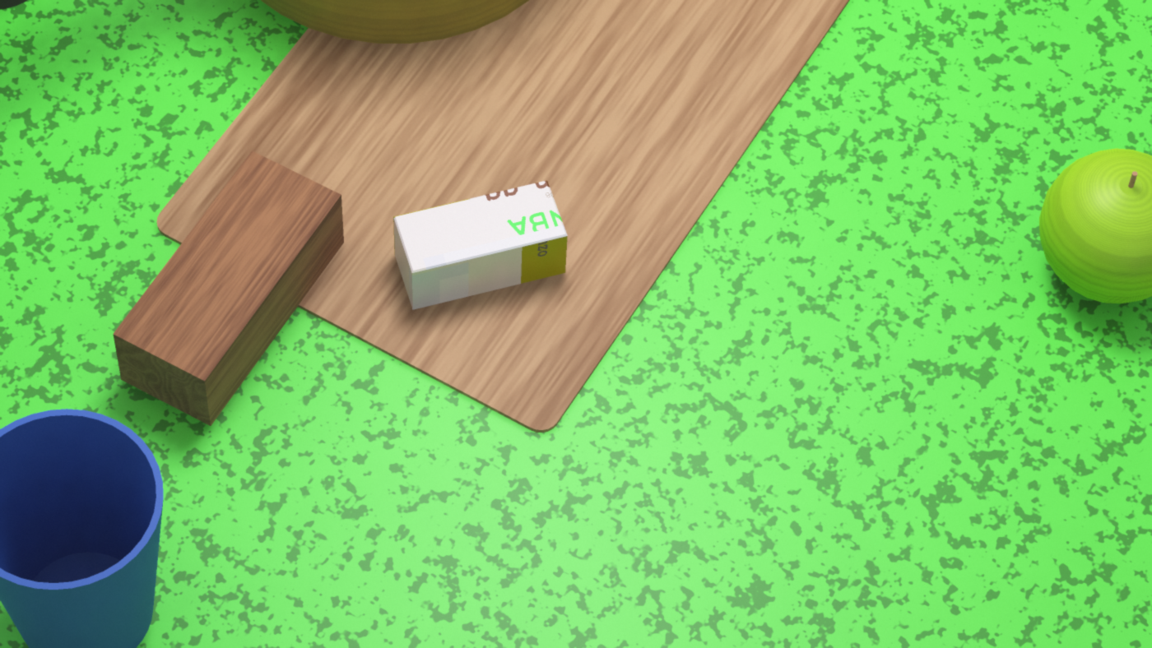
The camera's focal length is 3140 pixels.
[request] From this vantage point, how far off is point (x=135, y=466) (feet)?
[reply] 4.4
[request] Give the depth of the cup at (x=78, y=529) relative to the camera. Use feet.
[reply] 4.6
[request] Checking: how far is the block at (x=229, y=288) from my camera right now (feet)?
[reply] 4.7
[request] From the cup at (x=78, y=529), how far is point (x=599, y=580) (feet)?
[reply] 0.8
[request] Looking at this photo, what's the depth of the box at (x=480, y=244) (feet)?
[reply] 4.8
